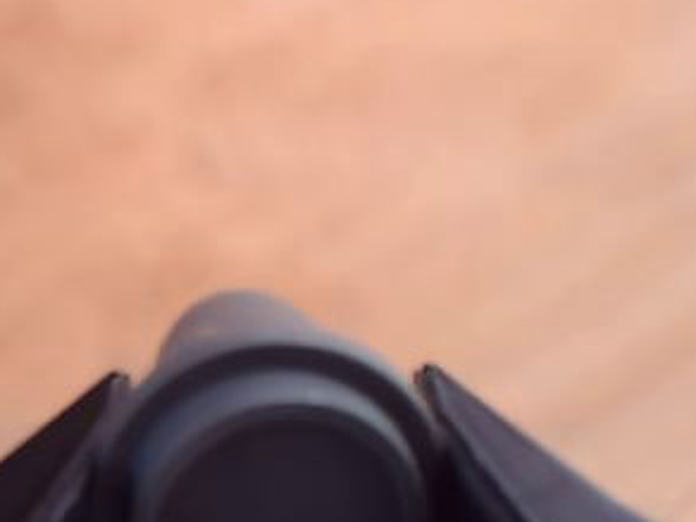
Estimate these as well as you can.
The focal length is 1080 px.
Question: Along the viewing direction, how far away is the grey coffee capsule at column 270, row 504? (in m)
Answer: around 0.101 m

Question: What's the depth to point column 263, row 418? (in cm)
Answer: around 9.8 cm

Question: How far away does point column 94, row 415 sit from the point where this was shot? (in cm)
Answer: around 11.6 cm

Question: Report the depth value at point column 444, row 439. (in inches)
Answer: around 4.5 in

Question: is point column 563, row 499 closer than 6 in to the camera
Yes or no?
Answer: yes

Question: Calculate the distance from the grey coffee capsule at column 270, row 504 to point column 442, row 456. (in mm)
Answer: around 20 mm

